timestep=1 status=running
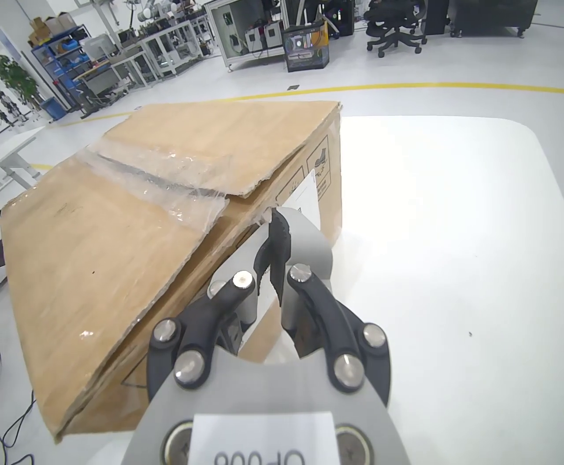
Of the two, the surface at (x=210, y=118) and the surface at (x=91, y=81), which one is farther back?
surface at (x=91, y=81)

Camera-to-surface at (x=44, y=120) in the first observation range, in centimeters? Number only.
411.8

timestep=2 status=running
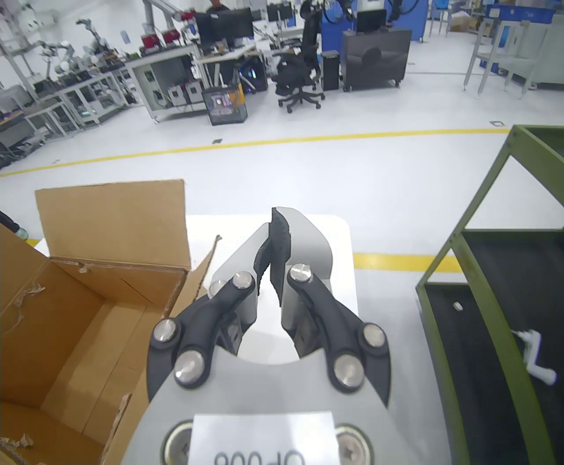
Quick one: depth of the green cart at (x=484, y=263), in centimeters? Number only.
54.3

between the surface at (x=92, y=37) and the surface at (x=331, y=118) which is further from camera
surface at (x=92, y=37)

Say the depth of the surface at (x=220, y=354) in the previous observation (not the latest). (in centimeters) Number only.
6.2

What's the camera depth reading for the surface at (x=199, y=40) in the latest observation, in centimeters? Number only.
249.8

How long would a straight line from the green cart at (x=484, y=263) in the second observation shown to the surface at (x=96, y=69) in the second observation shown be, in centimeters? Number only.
606.8

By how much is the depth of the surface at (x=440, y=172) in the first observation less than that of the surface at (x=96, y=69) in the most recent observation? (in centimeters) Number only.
351.3

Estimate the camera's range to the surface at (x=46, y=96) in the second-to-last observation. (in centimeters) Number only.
390.0

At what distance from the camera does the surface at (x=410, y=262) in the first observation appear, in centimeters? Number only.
23.1

